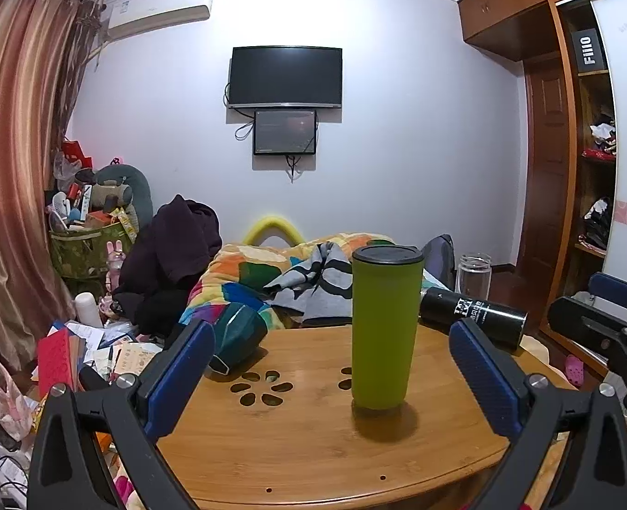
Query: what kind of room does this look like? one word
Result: Bedroom
Query: camera to the green cup at [386, 330] distance pls
(Unit: inches) Digits only.
Result: 9.3
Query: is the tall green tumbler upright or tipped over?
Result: standing upright
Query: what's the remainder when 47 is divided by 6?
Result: 5
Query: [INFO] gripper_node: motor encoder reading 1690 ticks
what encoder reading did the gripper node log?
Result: It logged 1690 ticks.
Query: Would you say the round wooden table at [305, 454] or the dark teal cup at [238, 341] is farther from the camera?
Result: dark teal cup
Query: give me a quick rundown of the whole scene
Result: A small wooden table with paw-shaped cutouts holds a green tumbler, with a teal cup and a black cylinder lying on their sides. Behind it are a colorful blanket, dark clothing and a cluttered pile of stuff on the left. A screen hangs on the pale wall, and there's a wooden door and shelving on the right.
